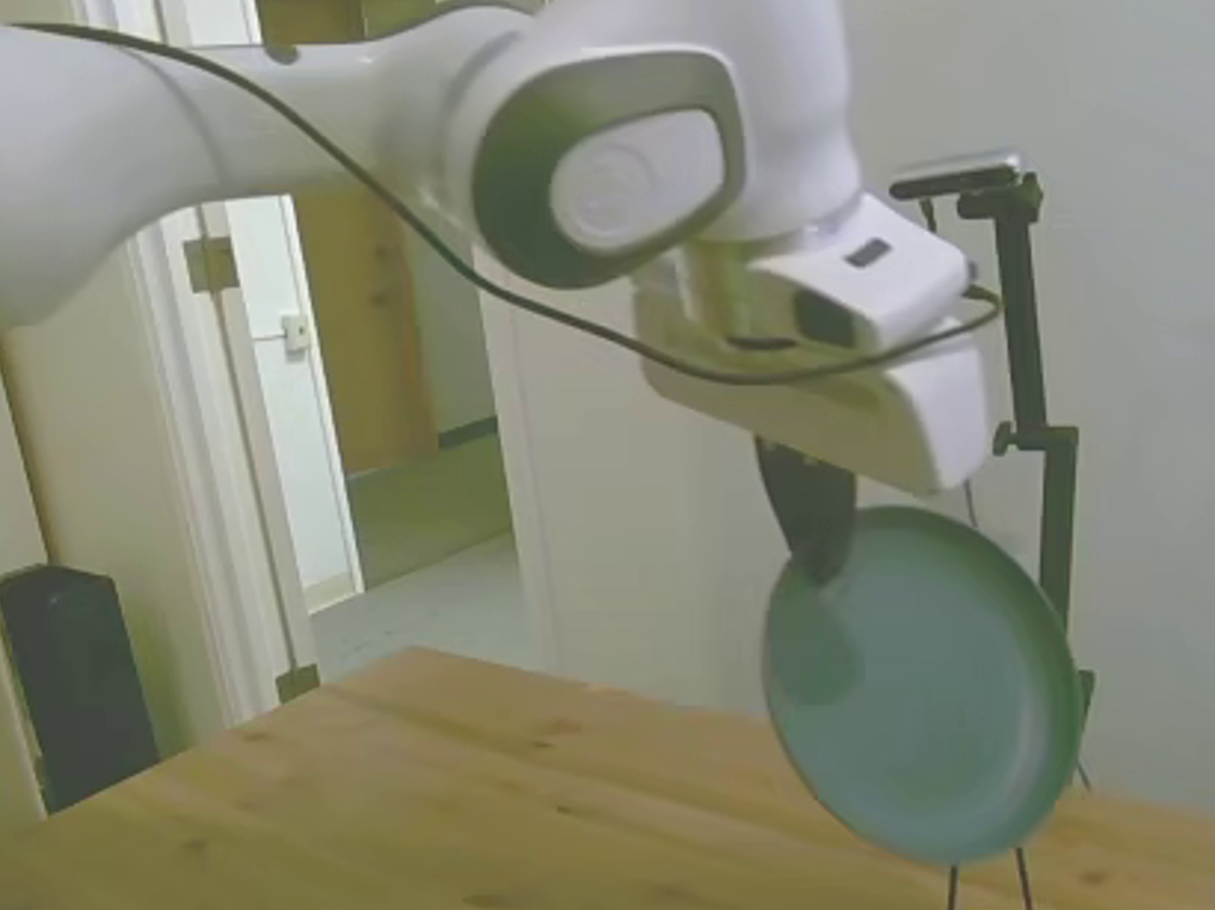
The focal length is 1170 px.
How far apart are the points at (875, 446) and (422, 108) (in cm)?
24.6
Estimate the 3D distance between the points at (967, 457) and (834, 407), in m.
0.063
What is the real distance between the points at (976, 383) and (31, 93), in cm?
37.8
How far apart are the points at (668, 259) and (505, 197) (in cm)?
18.1
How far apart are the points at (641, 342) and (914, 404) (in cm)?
18.4
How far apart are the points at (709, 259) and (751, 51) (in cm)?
9.0
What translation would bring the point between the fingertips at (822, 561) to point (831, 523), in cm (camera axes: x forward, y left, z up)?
-3.4, 0.2, 2.2
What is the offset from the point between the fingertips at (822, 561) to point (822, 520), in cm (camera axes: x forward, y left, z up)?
-4.1, 0.9, 2.3
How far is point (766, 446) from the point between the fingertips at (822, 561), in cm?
8.2
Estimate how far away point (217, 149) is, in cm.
48.2
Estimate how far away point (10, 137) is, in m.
0.357
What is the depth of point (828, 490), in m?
0.594
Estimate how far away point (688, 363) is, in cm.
60.8
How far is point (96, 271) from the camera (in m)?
0.415
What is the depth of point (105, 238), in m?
0.408
